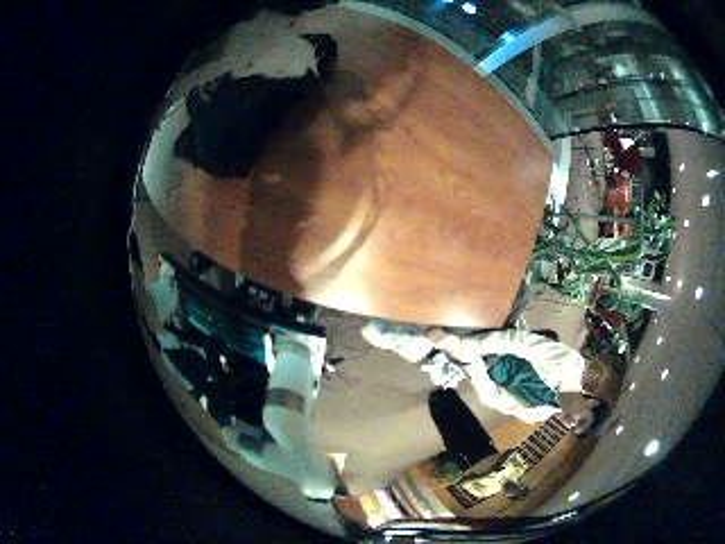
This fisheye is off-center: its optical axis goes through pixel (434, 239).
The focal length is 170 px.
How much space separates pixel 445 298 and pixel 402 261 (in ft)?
0.432

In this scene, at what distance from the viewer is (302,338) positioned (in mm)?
269

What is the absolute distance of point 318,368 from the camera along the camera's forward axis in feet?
0.939

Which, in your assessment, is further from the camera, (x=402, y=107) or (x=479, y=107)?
(x=479, y=107)

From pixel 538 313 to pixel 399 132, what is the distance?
3.257m

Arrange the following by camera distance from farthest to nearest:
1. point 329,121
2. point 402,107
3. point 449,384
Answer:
point 449,384, point 402,107, point 329,121

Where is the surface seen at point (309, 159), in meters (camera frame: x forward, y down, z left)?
(0.210, -0.124, 0.194)

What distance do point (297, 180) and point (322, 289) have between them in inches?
7.05

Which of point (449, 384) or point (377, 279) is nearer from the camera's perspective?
point (377, 279)

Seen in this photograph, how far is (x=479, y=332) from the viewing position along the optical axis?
0.650 m

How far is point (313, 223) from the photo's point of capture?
0.229 m

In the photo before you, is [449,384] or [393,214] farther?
[449,384]

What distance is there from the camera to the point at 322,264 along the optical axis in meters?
0.242

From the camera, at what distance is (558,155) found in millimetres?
955

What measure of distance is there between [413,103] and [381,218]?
22.9 cm

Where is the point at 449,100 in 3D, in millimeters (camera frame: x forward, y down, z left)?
(297, -294, -32)

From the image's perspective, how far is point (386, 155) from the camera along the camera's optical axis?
26.3 centimetres

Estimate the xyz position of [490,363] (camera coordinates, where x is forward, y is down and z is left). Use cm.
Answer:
(71.4, 62.7, -28.1)

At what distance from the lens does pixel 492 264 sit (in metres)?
0.412

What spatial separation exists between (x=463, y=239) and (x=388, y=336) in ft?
1.732

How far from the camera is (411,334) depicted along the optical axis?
620 millimetres

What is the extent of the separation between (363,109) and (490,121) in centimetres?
29.2

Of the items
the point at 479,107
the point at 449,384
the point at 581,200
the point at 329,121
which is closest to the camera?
the point at 329,121
